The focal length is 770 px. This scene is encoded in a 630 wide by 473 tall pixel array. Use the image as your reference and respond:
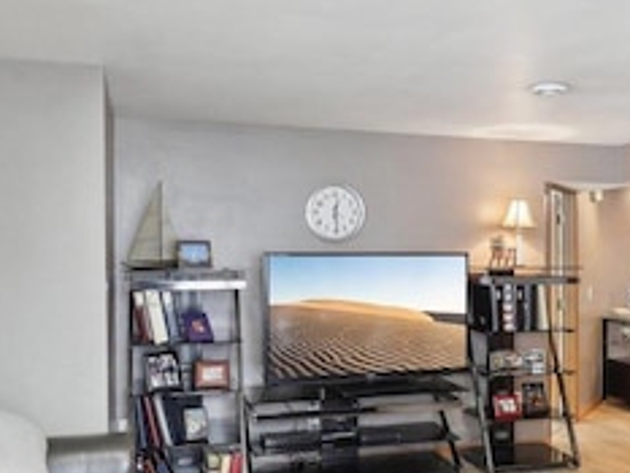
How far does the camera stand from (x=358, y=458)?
202 inches

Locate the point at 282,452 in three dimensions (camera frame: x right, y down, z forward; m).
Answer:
(-0.18, 1.38, 4.89)

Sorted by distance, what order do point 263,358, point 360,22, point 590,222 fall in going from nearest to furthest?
1. point 360,22
2. point 263,358
3. point 590,222

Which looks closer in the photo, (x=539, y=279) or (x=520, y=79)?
(x=520, y=79)

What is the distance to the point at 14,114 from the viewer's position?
3.67 m

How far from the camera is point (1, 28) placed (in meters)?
3.21

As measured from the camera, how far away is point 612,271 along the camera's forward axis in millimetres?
6888

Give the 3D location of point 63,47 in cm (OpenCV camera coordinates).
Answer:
(-105, -80, 346)

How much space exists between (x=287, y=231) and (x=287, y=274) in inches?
20.8

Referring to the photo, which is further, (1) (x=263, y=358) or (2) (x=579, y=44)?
(1) (x=263, y=358)

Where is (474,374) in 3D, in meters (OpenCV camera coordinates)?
(1.11, 0.95, 5.12)

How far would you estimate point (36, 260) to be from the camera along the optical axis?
3.67 meters

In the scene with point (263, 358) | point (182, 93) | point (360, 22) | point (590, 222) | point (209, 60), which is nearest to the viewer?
point (360, 22)

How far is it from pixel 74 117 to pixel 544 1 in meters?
2.18

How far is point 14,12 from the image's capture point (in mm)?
2998

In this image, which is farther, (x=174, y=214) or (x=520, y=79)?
(x=174, y=214)

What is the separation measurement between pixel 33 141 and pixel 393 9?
71.5 inches

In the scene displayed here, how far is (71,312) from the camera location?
3682mm

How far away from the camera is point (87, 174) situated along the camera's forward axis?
369cm

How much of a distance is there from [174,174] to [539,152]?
2820mm

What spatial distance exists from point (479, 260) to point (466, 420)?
123cm

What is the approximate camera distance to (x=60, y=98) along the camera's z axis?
3700 millimetres

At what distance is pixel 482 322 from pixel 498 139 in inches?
58.0
